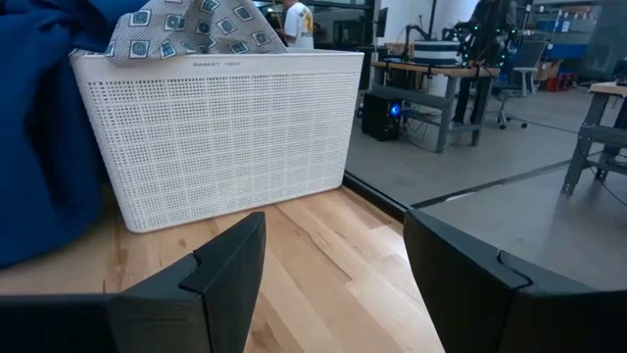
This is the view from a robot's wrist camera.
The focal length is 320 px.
Q1. Which is closest to the camera between the white basket at <225, 137> and the spot at pixel <221, 249>? Use a full sentence.
A1. For the white basket at <225, 137> versus the spot at pixel <221, 249>, closer to the camera is the spot at pixel <221, 249>.

Q2. What's the z-distance of the spot at pixel <348, 191> from the camera? Roughly is fine. Use a full sentence.
A2. The spot at pixel <348, 191> is at a depth of 0.54 m.

Q3. Estimate depth: the spot at pixel <576, 224>. Roughly is fine. Use a full sentence.
A3. The distance between the lens and the spot at pixel <576, 224> is 2.09 m.

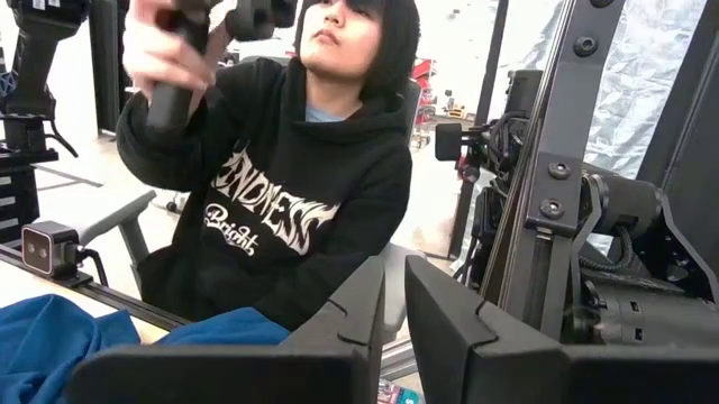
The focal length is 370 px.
Q4. Which is closest to the camera between the black hoodie at <281, 202> and the spot at pixel <345, 329>? Use a full sentence.
A4. For the black hoodie at <281, 202> versus the spot at pixel <345, 329>, closer to the camera is the spot at pixel <345, 329>.

Q5. What's the z-distance of the spot at pixel <667, 138> from the camera? Roughly is fine. Use a full sentence.
A5. The spot at pixel <667, 138> is at a depth of 1.48 m.

Q6. Estimate depth: the spot at pixel <310, 200>. Roughly is fine. Use a full sentence.
A6. The distance between the lens and the spot at pixel <310, 200> is 0.46 m.

